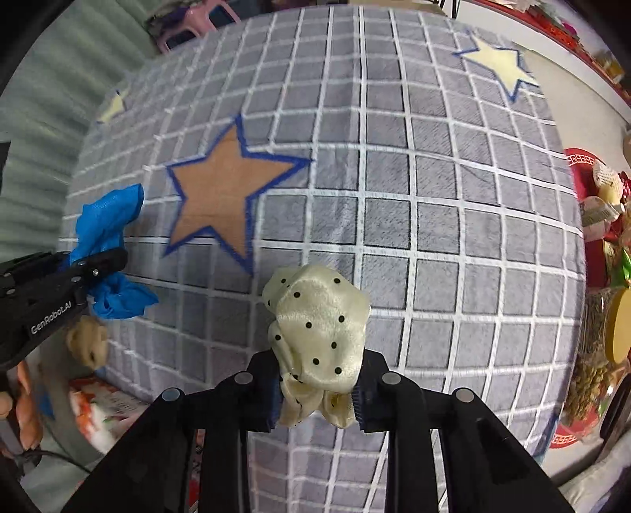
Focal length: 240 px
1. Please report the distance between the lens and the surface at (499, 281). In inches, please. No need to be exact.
About 6 inches
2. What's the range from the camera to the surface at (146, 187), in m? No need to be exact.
About 0.22 metres
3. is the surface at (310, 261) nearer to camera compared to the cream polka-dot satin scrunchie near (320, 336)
No
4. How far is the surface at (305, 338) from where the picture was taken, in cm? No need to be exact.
About 9 centimetres
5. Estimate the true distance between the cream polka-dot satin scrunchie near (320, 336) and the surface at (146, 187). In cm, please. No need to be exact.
About 26 centimetres
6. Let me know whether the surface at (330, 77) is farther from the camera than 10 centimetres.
Yes
